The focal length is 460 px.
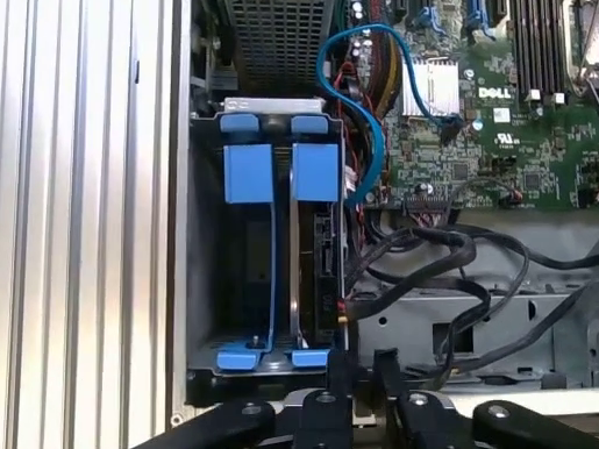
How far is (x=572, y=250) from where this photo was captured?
35.8 centimetres

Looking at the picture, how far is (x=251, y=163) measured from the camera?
207mm

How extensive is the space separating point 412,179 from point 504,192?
0.242 feet

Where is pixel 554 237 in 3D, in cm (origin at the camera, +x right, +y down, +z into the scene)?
(20.6, 1.1, 35.9)

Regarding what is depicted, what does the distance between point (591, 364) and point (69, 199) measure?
355 millimetres

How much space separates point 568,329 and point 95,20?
1.300 ft

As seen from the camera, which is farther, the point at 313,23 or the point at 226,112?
the point at 313,23

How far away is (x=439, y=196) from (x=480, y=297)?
0.347 ft

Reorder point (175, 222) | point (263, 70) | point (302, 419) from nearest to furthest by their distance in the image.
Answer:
1. point (302, 419)
2. point (175, 222)
3. point (263, 70)

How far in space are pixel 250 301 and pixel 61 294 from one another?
138 mm

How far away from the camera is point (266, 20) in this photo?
0.775ft

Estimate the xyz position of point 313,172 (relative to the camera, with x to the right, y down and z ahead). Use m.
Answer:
(0.006, -0.023, 0.207)

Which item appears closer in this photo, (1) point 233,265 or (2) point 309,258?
(2) point 309,258

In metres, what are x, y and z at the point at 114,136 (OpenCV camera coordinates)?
(-0.140, -0.067, 0.358)

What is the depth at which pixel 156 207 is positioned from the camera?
354mm

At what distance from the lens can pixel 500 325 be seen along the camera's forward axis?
261 millimetres

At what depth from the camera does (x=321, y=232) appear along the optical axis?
21.0 cm

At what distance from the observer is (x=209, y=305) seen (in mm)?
255

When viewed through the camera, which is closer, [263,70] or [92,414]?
[263,70]

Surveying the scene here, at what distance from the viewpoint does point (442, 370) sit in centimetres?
23.9

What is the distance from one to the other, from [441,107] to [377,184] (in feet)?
0.255

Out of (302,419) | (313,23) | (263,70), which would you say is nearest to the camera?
(302,419)

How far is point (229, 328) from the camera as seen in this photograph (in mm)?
312
